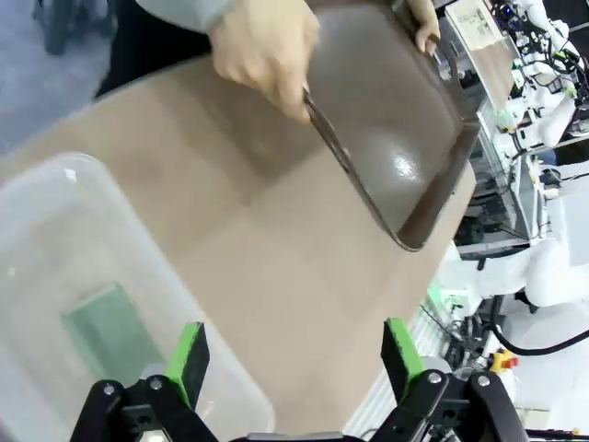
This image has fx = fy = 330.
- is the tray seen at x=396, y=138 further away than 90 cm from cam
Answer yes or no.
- No
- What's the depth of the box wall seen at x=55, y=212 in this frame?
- 28 cm or so.
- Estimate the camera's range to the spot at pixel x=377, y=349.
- About 55 cm from the camera.
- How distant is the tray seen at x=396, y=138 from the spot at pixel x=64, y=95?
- Straight line: 128 cm.
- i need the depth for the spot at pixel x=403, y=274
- That's 63 cm.
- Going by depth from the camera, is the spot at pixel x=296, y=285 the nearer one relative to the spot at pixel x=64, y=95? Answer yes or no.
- Yes
